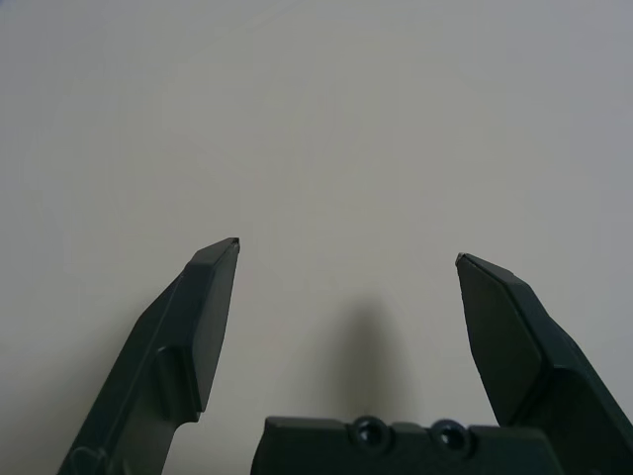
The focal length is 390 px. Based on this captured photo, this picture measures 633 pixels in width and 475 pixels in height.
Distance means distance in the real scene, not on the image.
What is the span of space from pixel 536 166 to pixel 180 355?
176 millimetres

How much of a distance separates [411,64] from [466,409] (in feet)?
0.549

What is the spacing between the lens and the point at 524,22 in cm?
22.6

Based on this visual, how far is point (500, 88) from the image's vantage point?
201mm

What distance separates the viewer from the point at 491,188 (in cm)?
17.7

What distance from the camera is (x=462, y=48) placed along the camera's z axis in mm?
212

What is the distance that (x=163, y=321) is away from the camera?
84 millimetres

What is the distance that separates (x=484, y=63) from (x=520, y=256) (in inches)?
4.35

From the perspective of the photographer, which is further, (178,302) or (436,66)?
(436,66)

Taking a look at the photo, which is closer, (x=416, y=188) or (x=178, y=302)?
(x=178, y=302)

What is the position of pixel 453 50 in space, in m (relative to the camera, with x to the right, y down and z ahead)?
(0.075, -0.103, 0.212)

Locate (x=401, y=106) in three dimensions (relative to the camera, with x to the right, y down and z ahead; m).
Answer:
(0.042, -0.066, 0.193)

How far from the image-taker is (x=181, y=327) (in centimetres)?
8.2

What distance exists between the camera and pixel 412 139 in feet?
0.605

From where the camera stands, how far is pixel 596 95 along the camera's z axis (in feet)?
0.656

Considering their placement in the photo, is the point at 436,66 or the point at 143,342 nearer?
the point at 143,342

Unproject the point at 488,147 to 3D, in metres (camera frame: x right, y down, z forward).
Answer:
(0.082, -0.044, 0.185)

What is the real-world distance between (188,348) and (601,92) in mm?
234

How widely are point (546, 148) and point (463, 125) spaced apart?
0.041 meters

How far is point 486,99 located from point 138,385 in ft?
0.653

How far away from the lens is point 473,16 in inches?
8.88
